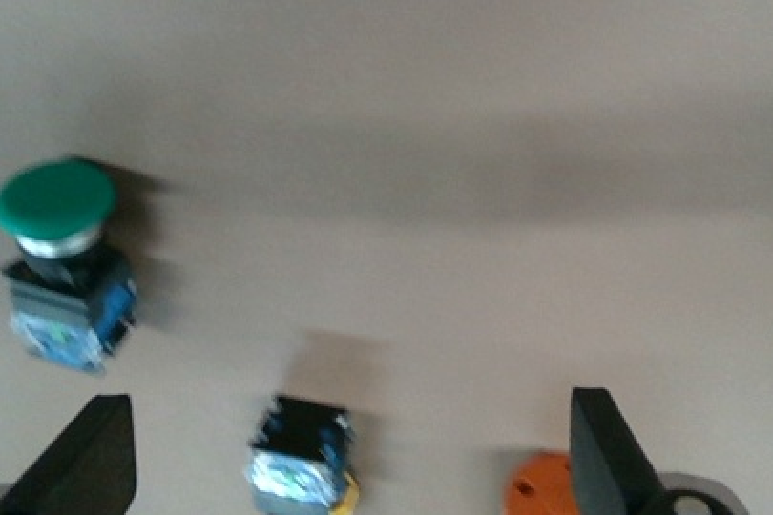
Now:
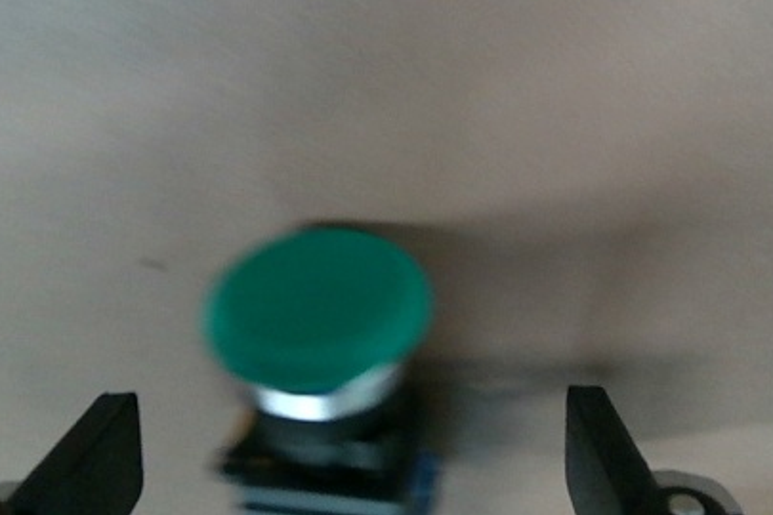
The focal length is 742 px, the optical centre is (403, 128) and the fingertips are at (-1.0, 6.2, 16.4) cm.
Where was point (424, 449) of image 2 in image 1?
[109, 280]
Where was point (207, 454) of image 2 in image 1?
[0, 263]
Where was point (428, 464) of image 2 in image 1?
[114, 289]
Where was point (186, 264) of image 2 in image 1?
[7, 164]
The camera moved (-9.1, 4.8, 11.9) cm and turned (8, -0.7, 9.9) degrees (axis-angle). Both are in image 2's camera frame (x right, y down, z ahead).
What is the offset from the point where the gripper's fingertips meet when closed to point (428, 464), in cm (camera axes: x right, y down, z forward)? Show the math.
Match in image 1: (114, 289)
Lens distortion: small
Without the rotation = (114, 289) rotated by (-8, 0.7, -9.9) degrees = (154, 450)
Shift in x = 154 − 428 = -274 px
Pixels from centre = 154 − 403 = -249 px
Depth = (focal length × move right − pixels from centre × move ahead) / shift = (742 × (-9.1) − (-249) × 11.9) / (-274) = (-6752.2 − (-2963.1)) / (-274) = -3789.1 / (-274) = 13.8 cm
Right of the camera = (x − centre x) × depth / focal length = (428 − 403) × 13.8 / 742 = 0.5 cm
Down from the camera = (y − centre y) × depth / focal length = (464 − 128) × 13.8 / 742 = 6.2 cm
From the fingertips = (right, down, depth) − fingertips = (0.5, 6.2, 13.8) − (-1.0, 6.2, 16.4) = (1.5, 0.0, -2.6) cm
Would the fingertips close on that exact spot? maybe
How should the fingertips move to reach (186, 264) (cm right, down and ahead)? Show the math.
Match in image 1: (7, 164)
Lens distortion: small
Without the rotation = (7, 164) rotated by (-8, 0.7, -9.9) degrees = (31, 337)
Shift in x = 31 − 186 = -155 px
Pixels from centre = 31 − 403 = -372 px
Depth = (focal length × move right − pixels from centre × move ahead) / shift = (742 × (-9.1) − (-372) × 11.9) / (-155) = (-6752.2 − (-4426.8)) / (-155) = -2325.4 / (-155) = 15.0 cm
Right of the camera = (x − centre x) × depth / focal length = (186 − 403) × 15.0 / 742 = -4.4 cm
Down from the camera = (y − centre y) × depth / focal length = (264 − 128) × 15.0 / 742 = 2.7 cm
From the fingertips = (right, down, depth) − fingertips = (-4.4, 2.7, 15.0) − (-1.0, 6.2, 16.4) = (-3.4, -3.5, -1.4) cm
Would the fingertips close on that exact spot? no
